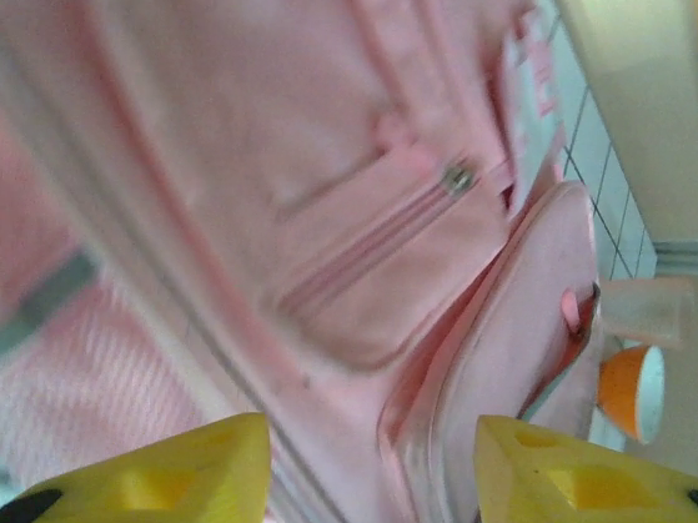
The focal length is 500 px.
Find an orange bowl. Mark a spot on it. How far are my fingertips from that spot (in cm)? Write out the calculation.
Where the fingertips would meet: pixel (369, 437), depth ≈ 9.4 cm
Orange bowl: pixel (632, 376), depth ≈ 55.9 cm
Ahead = object depth - fingertip depth = 55.9 - 9.4 = 46.5 cm
Right of the fingertips ≈ 30.7 cm
Down from the fingertips ≈ 10.2 cm
Distance = sqrt(ahead^2 + right^2 + down^2) = sqrt(46.5^2 + 30.7^2 + 10.2^2) = 56.6 cm
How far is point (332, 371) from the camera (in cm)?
15.5
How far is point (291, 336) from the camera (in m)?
0.149
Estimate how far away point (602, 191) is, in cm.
60.1
